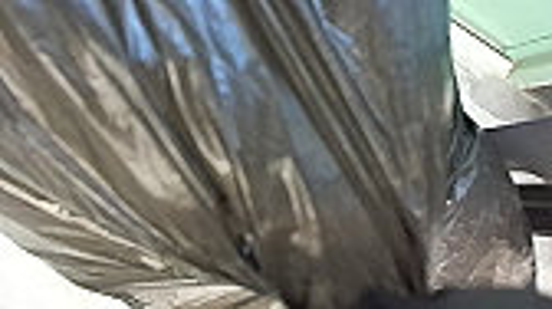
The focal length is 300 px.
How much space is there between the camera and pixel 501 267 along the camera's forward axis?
0.139 metres

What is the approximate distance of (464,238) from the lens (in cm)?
13.4

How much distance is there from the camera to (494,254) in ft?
0.455

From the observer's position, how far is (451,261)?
13.3 cm

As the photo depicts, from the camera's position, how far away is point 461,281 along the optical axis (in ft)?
0.436
